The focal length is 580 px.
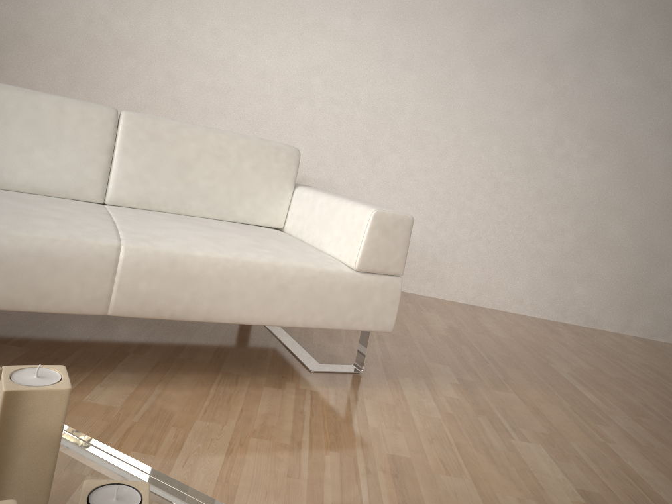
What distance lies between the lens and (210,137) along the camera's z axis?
7.24ft

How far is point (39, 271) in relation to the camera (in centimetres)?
143

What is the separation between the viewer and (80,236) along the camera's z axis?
1.48 metres

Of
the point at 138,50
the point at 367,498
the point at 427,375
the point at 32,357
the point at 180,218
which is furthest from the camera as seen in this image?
the point at 138,50

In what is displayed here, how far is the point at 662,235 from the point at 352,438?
3003mm

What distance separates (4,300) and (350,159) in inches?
96.6

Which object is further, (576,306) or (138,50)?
(576,306)

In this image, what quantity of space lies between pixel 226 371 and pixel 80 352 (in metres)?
0.43

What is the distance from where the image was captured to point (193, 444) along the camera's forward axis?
140 centimetres

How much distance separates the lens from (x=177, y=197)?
7.01 feet

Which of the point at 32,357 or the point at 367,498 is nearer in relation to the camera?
the point at 367,498

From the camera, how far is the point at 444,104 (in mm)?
3567

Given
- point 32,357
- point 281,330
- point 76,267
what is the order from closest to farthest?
point 76,267 → point 32,357 → point 281,330

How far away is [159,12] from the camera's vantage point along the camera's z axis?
135 inches

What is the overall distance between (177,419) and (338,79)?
8.33ft

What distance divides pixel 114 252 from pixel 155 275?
0.12 meters

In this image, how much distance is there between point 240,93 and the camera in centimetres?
352

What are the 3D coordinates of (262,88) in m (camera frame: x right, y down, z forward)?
(-0.46, -1.02, 3.52)

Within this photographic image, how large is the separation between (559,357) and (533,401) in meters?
0.78

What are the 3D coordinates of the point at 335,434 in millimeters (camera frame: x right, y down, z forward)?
(-3, 465, 1600)

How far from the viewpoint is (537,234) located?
3.70 metres

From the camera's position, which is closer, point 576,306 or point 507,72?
point 507,72

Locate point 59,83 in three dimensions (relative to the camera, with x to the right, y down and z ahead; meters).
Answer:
(-1.72, -1.04, 3.48)
